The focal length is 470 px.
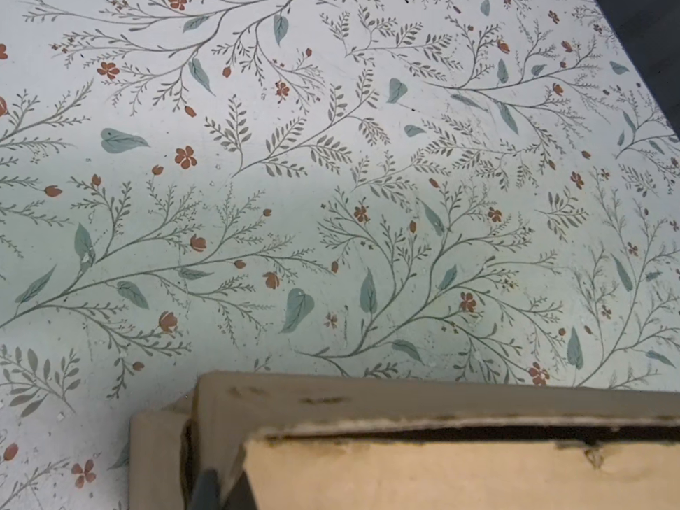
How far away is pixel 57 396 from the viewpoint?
0.754 ft

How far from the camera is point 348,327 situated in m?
0.34

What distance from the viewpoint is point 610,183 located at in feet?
1.84

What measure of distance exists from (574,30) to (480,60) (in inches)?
7.19

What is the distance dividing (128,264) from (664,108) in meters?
0.74

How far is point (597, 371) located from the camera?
0.46 meters

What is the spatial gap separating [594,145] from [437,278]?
28.0 cm

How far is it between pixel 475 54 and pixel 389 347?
1.046ft

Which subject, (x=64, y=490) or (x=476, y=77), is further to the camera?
(x=476, y=77)

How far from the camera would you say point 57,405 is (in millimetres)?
229

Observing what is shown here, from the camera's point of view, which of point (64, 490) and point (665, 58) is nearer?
point (64, 490)

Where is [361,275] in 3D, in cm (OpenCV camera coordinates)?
(1.2, 1.3, 36.4)

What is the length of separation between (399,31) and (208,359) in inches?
13.88

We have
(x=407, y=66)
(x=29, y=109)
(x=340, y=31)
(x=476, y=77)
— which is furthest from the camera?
(x=476, y=77)

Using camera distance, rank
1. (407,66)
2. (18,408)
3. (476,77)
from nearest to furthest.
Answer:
(18,408) < (407,66) < (476,77)

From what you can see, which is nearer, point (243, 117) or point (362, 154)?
point (243, 117)

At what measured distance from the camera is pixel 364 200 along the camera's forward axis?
38.6cm

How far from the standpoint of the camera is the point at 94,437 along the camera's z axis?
23.5 cm

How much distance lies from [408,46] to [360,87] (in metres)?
0.08

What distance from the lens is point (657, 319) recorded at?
523 millimetres

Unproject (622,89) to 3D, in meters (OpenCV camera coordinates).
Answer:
(0.315, -0.184, 0.641)

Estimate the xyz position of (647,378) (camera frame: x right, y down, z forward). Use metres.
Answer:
(0.250, 0.096, 0.489)

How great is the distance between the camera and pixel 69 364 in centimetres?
23.7
